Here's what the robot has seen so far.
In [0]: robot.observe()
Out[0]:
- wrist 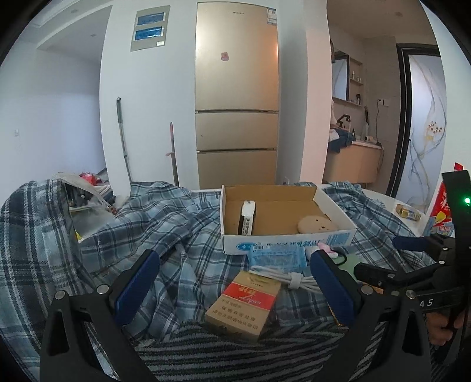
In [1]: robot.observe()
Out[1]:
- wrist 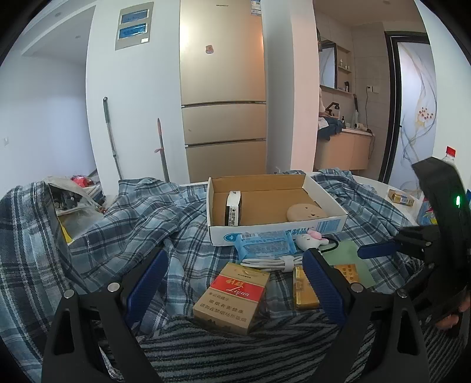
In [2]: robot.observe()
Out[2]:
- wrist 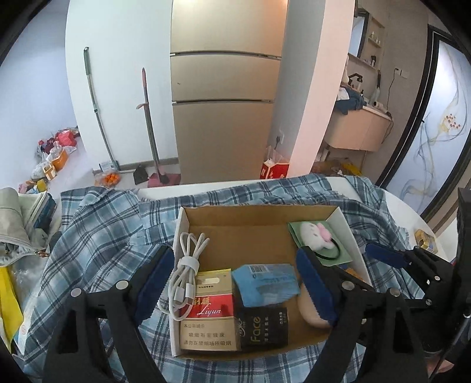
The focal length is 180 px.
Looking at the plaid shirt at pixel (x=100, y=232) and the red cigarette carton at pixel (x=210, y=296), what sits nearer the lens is the red cigarette carton.
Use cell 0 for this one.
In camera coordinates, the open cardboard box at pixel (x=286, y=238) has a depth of 25.7 centimetres.
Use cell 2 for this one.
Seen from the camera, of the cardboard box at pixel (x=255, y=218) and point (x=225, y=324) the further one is the cardboard box at pixel (x=255, y=218).
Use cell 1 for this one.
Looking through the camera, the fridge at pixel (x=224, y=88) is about 91.9 centimetres away.
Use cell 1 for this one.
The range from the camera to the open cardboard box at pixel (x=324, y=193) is 35.0 centimetres.
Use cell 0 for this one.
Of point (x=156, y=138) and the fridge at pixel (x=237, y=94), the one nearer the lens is the fridge at pixel (x=237, y=94).
